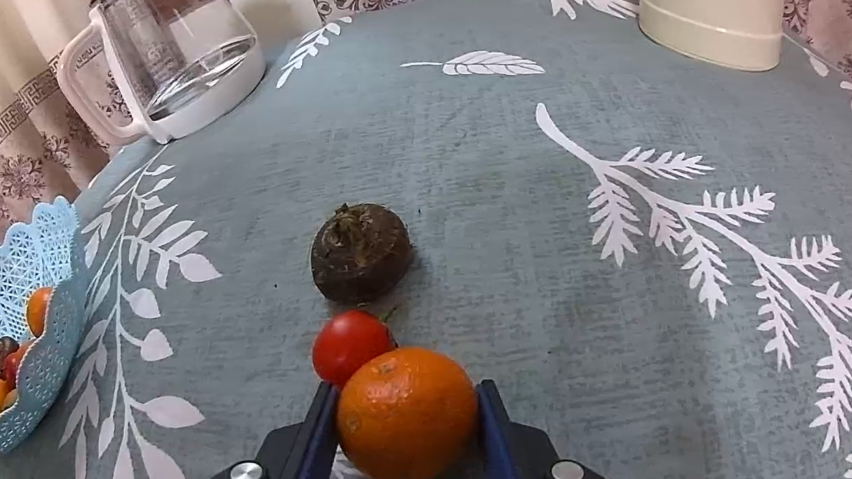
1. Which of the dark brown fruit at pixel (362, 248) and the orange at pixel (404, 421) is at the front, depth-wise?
The orange is the nearer one.
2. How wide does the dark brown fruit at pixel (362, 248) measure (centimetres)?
Around 4.2 centimetres across.
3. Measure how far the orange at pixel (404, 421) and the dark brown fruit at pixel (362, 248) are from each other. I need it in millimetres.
That's roughly 77 millimetres.
